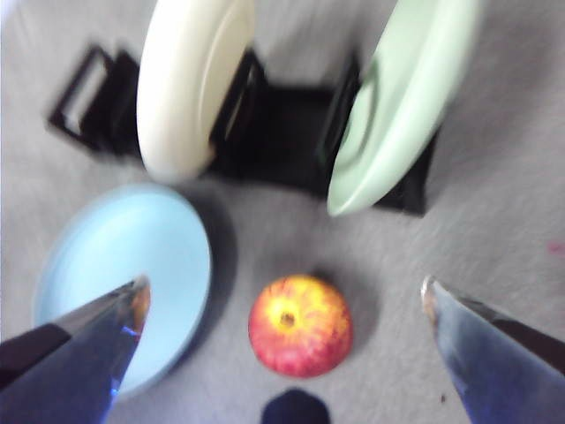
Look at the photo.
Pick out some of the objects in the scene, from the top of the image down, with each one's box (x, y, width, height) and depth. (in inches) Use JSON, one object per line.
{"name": "light green plate", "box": [328, 0, 157, 216], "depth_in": 7.3}
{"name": "light blue plate", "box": [34, 185, 177, 212], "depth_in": 16.4}
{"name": "red apple", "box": [249, 276, 103, 102], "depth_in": 10.4}

